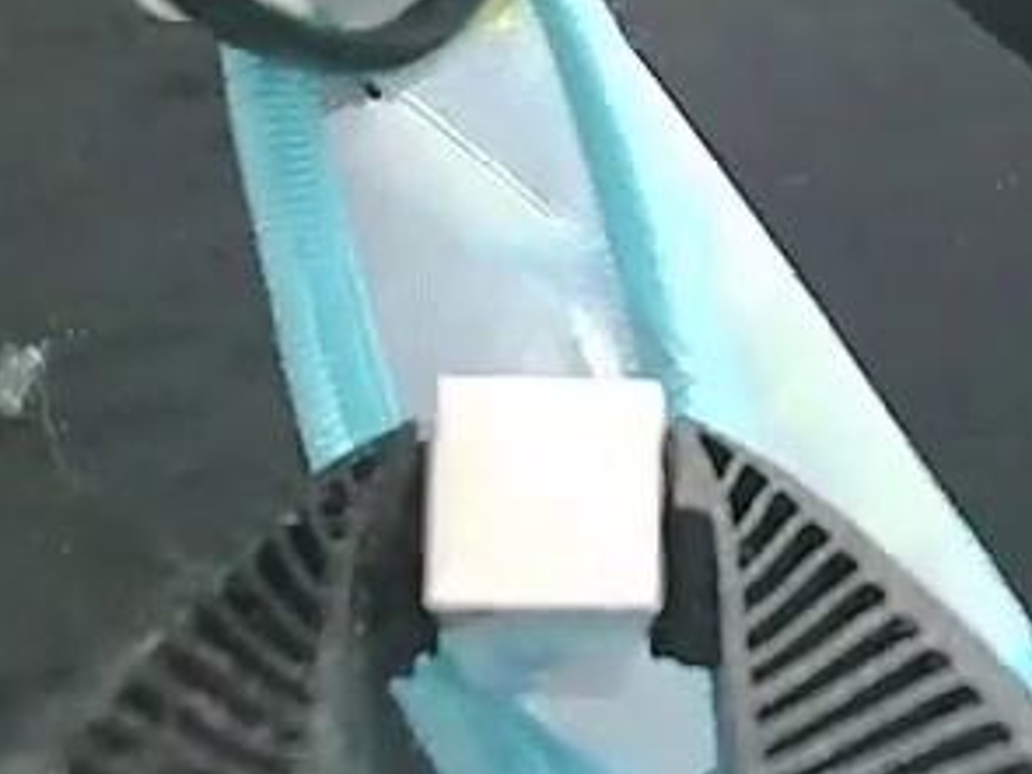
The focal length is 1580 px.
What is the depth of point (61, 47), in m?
0.323
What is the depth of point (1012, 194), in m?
0.419
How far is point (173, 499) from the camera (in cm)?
26.2
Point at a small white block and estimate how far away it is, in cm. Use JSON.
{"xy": [540, 464], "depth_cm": 12.4}
